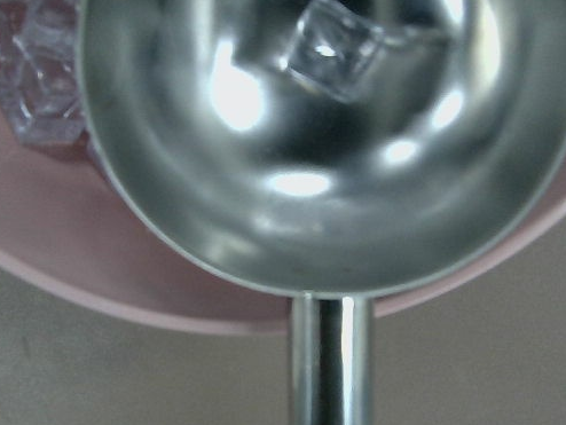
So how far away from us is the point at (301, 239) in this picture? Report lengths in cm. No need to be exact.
I'd say 11 centimeters.
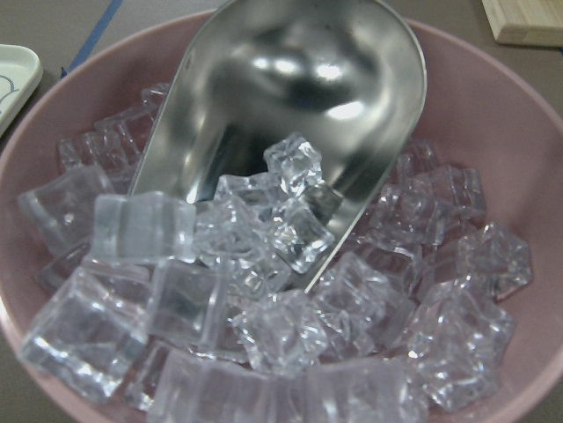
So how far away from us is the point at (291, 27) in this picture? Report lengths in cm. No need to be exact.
I'd say 20 centimeters.
